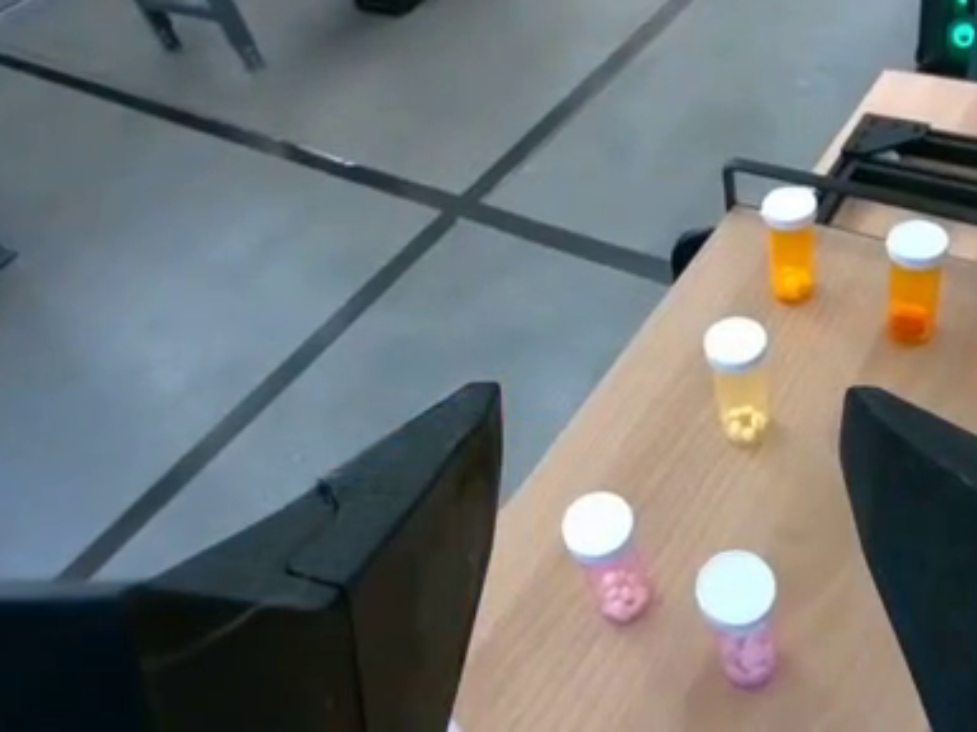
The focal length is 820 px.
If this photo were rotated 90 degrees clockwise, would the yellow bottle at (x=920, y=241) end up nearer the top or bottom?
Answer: bottom
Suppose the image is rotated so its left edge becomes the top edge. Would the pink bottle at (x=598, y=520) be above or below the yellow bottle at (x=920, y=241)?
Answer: above
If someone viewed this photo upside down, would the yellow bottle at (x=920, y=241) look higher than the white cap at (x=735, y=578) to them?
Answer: no
